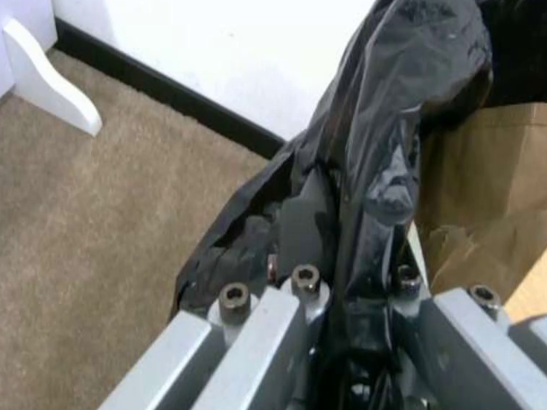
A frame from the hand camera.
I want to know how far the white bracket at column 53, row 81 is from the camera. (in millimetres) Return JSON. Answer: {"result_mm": 595}
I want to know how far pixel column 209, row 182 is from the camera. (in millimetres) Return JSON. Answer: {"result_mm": 670}
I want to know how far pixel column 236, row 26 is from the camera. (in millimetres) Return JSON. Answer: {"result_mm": 573}
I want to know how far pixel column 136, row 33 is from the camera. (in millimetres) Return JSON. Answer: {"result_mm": 634}
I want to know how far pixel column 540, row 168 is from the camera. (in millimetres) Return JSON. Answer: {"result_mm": 119}
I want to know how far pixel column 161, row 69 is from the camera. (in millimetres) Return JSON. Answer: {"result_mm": 668}
